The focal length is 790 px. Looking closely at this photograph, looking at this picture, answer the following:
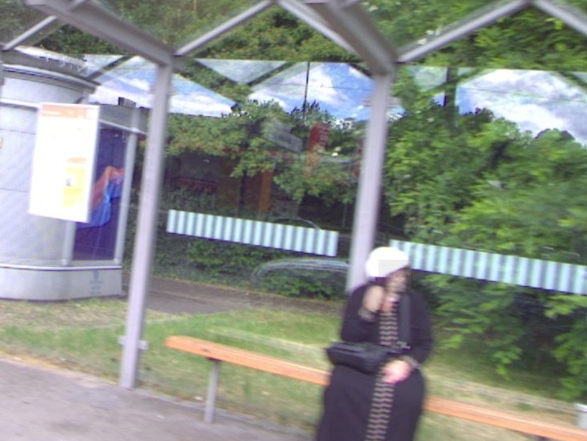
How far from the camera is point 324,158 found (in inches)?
539

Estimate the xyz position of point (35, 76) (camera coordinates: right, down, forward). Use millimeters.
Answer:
(-2971, -1613, 8861)

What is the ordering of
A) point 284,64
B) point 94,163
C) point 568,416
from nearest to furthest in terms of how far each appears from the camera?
point 94,163, point 568,416, point 284,64

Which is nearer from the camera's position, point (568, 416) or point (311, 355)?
point (568, 416)

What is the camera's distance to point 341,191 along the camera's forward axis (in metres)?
13.5

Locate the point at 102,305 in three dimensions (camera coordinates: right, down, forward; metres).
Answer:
(-2.41, 1.04, 9.87)

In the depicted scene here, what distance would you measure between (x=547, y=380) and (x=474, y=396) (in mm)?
1708

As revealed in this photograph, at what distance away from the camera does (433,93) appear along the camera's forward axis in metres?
10.3

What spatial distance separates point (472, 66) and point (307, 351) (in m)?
4.38

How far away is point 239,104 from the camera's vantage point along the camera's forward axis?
14.0 meters

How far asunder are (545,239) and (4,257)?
5.61m

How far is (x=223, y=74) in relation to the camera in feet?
45.8

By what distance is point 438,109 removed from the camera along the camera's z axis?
11252 millimetres

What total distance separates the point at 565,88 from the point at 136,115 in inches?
203

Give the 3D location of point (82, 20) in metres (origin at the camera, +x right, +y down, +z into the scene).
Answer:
(-1.19, -1.09, 4.36)

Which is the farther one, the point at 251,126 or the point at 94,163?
the point at 251,126

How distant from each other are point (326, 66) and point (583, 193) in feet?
22.5

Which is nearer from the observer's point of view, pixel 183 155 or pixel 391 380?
pixel 391 380

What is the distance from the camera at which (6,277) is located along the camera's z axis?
28.7ft

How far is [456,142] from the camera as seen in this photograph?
34.9 ft

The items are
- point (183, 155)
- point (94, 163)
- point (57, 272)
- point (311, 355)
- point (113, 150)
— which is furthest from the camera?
point (183, 155)

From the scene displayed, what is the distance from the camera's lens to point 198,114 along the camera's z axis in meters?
13.7

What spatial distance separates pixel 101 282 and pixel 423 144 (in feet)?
14.6
